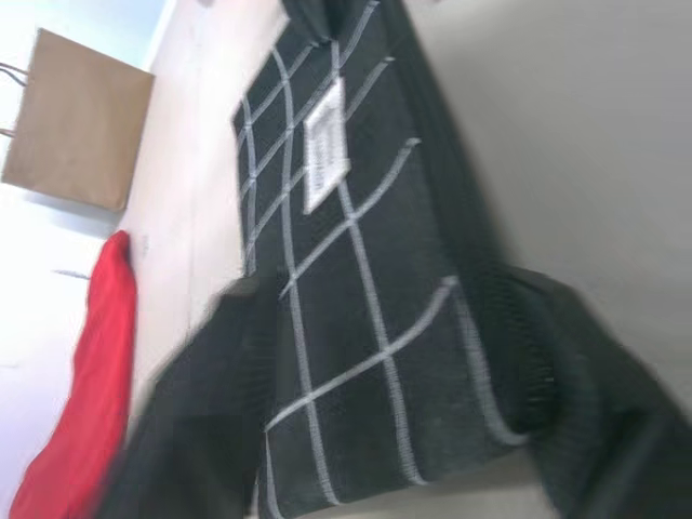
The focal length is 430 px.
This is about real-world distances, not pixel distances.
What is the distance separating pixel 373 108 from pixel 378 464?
104 mm

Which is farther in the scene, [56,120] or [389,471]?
[56,120]

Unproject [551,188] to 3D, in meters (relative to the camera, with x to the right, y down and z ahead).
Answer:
(0.043, -0.015, 0.091)

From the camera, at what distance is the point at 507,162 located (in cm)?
10.1

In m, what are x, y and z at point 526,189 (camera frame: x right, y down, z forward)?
(0.039, -0.016, 0.095)

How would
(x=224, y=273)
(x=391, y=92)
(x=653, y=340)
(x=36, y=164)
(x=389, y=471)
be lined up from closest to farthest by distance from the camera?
(x=653, y=340) < (x=389, y=471) < (x=391, y=92) < (x=224, y=273) < (x=36, y=164)

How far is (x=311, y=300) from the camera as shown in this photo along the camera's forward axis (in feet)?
0.443

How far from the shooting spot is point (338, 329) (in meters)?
0.123

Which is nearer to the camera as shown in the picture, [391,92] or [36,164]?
[391,92]

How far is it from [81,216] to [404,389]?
750mm

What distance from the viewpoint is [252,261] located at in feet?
0.584

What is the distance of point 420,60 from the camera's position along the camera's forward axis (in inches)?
5.31

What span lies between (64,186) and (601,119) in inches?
27.67

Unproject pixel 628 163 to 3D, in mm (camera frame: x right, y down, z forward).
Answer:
(54, -18, 81)

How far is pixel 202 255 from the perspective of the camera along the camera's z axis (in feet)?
0.967

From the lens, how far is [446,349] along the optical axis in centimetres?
8.8

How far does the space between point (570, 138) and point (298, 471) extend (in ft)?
0.367

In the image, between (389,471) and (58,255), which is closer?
(389,471)

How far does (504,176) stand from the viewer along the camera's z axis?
3.93 inches

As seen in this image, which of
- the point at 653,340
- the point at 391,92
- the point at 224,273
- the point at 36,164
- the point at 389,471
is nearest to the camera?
the point at 653,340

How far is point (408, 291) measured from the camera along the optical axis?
0.103 metres

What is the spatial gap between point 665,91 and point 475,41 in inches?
2.15

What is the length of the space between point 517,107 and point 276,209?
0.102 meters
